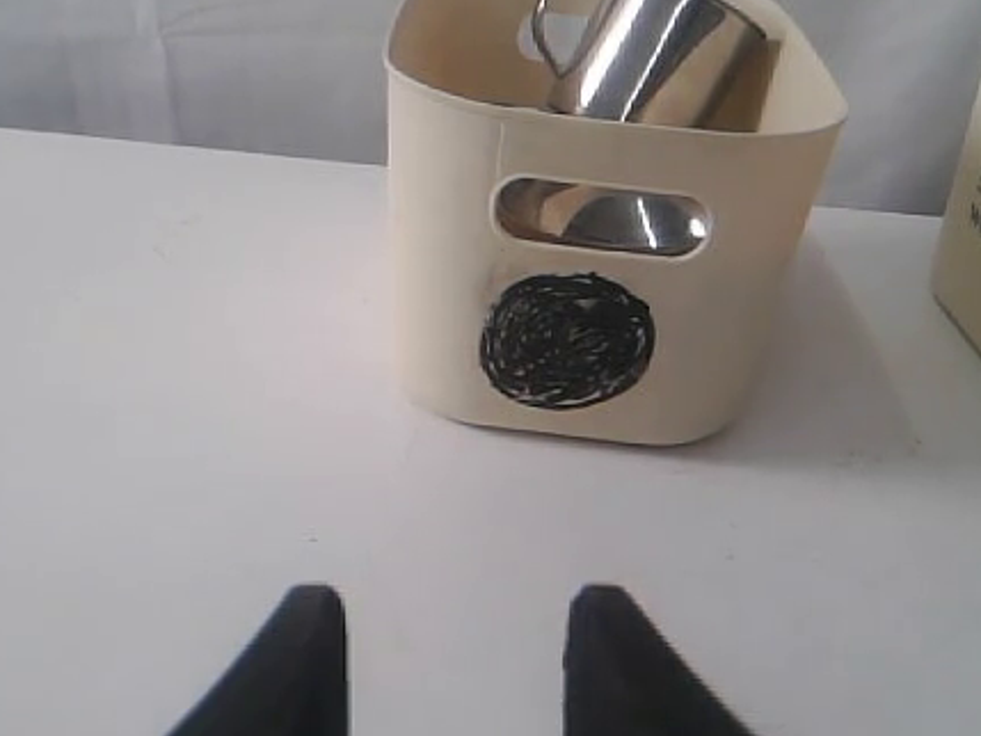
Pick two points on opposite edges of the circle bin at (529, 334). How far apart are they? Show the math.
Real size ≈ 15.7 cm
Opposite edges: (390, 179), (803, 228)
Size in pixels = sqrt((803 - 390)^2 + (228 - 179)^2) = 416 px
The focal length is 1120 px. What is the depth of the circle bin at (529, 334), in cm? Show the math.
Distance = focal length * real size / size in pixels = 1120 * 15.7 / 416 = 42.3 cm
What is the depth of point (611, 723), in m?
0.09
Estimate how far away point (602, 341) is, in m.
0.44
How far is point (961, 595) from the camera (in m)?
0.41
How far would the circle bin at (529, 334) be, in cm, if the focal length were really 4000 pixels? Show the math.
Distance = focal length * real size / size in pixels = 4000 * 15.7 / 416 = 151.0 cm
